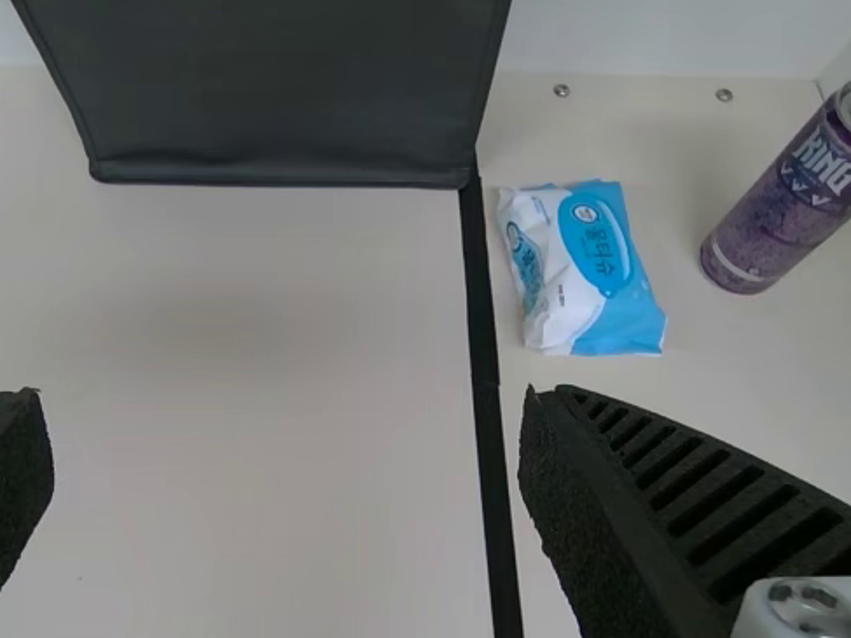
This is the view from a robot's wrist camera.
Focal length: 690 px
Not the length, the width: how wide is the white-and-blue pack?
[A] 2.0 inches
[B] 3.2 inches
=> B
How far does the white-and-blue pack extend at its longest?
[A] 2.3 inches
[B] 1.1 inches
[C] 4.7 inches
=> C
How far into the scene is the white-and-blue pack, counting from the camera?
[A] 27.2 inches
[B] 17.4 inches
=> B
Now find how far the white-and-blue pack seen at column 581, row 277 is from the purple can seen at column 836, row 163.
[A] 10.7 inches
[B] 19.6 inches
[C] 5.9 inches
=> C
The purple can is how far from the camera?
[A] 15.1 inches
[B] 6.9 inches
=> A
